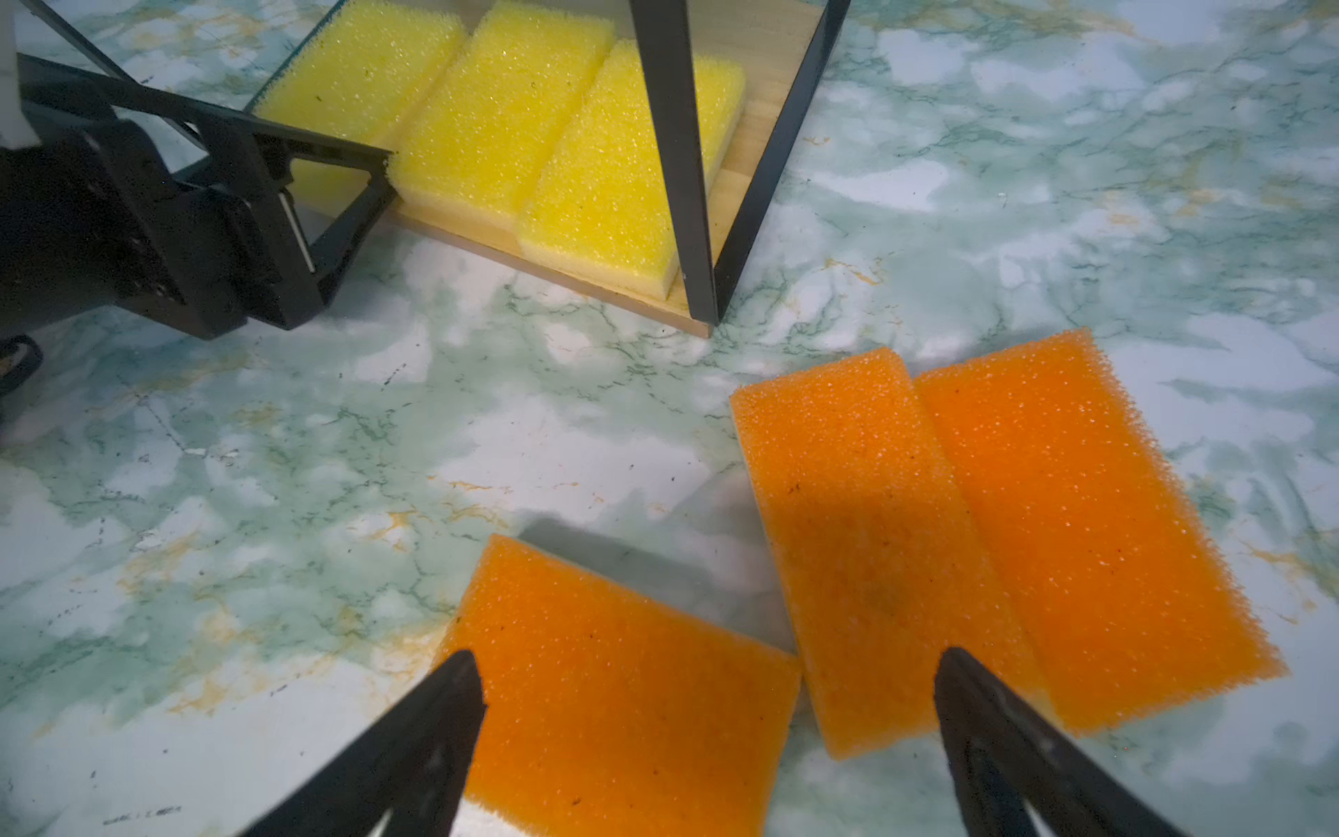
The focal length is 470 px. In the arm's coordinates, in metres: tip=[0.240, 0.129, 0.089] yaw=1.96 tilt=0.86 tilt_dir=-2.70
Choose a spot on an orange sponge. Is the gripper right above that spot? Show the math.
Orange sponge: at (616, 689)
Where the gripper would land: (713, 650)
Gap right in the image ≈ -0.031 m
Gap up in the image ≈ -0.011 m
Image right, in the arm's axes = (cos(yaw), sin(yaw)) = (cos(1.96), sin(1.96)) = (-0.379, 0.925)
Image up, in the arm's axes = (-sin(yaw), cos(yaw)) = (-0.925, -0.379)
Move = gap right * image right + gap up * image up = -0.031 * (-0.379, 0.925) + (-0.011) * (-0.925, -0.379) = (0.022, -0.025) m
Goal = tip + move = (0.240, 0.129) + (0.022, -0.025) = (0.262, 0.104) m
Distance to move = sqrt(0.022^2 + (-0.025)^2) = 0.033 m
Lined up (within 0.02 m)? 0.033 >= 0.02, so no
